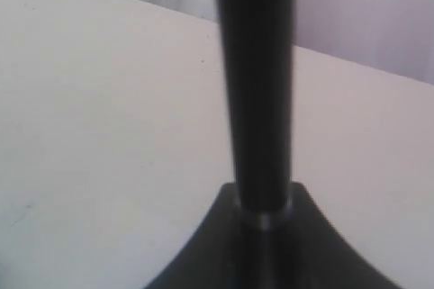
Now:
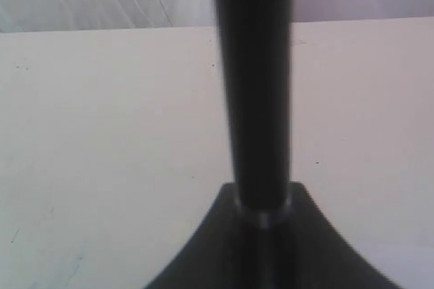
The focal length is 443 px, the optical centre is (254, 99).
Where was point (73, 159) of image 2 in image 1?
[49, 112]
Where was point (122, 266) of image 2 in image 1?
[64, 224]
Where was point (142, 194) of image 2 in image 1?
[101, 164]
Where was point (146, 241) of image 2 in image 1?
[91, 208]
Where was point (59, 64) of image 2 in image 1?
[63, 15]
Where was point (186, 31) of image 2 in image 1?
[189, 19]
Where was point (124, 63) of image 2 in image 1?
[123, 33]
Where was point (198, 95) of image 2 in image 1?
[180, 86]
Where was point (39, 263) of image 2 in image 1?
out of view
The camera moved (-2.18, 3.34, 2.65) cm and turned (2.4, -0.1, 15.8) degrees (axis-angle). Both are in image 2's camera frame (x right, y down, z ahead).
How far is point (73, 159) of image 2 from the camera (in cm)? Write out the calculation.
In image 1: (49, 112)
Lens distortion: small
Corrected for the turn = (49, 112) rotated by (-2.4, 0.1, -15.8) degrees = (63, 186)
Disparity in y = 186 - 159 = 27 px
Pixels from centre = 186 - 99 = 87 px
Depth = (focal length · move down - pixels from centre · move ahead) / disparity = (443 · 3.34 - 87 · 2.65) / 27 = (1479.62 - 230.55) / 27 = 1249.07 / 27 = 46.3 cm
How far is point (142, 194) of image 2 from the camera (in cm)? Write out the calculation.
In image 1: (101, 164)
Lens distortion: small
Corrected for the turn = (101, 164) rotated by (-2.4, 0.1, -15.8) degrees = (127, 222)
Disparity in y = 222 - 194 = 28 px
Pixels from centre = 222 - 99 = 123 px
Depth = (focal length · move down - pixels from centre · move ahead) / disparity = (443 · 3.34 - 123 · 2.65) / 28 = (1479.62 - 325.95) / 28 = 1153.67 / 28 = 41.2 cm
